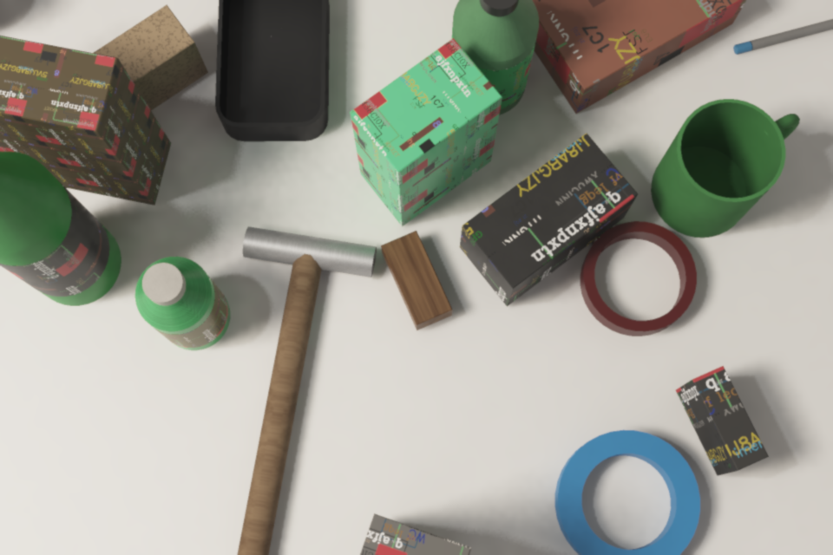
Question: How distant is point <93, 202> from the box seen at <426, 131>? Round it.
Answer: Approx. 33 cm

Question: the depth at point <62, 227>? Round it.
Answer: Approx. 87 cm

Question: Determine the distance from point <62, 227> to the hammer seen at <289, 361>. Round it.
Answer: Approx. 22 cm

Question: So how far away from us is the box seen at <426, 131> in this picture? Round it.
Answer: Approx. 90 cm

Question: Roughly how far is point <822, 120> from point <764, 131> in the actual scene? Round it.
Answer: Approx. 13 cm

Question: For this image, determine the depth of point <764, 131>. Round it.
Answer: Approx. 96 cm

